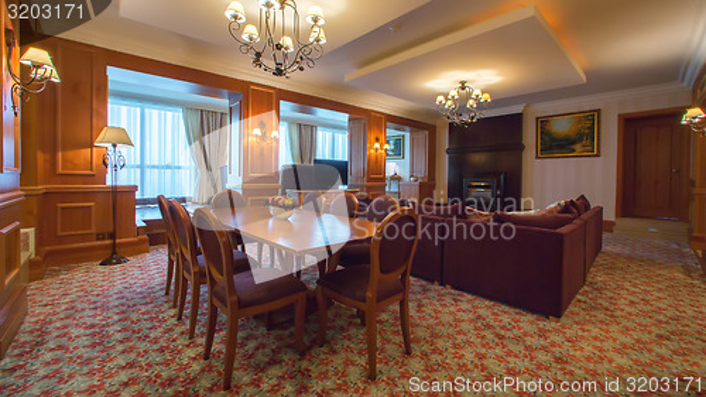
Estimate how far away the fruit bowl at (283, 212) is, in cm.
263.9
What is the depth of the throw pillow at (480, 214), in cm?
294.4
